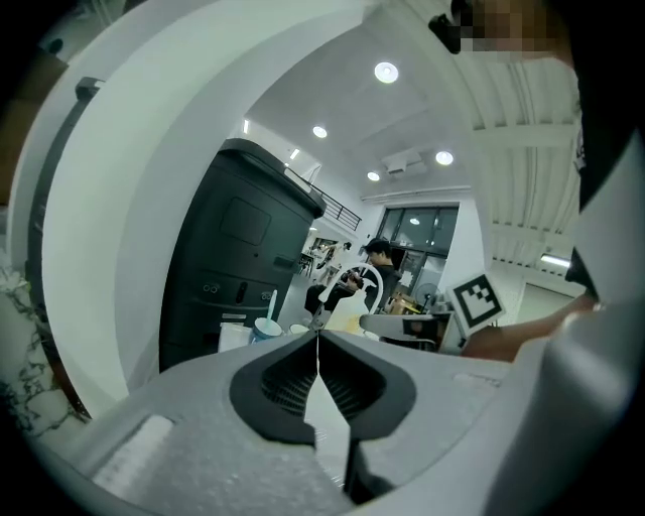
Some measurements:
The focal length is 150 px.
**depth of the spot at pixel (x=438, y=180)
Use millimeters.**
4104

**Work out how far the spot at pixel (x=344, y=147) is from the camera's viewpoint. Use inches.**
188.3

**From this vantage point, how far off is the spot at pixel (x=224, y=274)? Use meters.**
0.468

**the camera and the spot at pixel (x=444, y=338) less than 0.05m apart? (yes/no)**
No.

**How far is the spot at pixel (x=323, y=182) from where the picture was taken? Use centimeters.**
616.7

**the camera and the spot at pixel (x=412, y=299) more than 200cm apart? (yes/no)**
Yes.

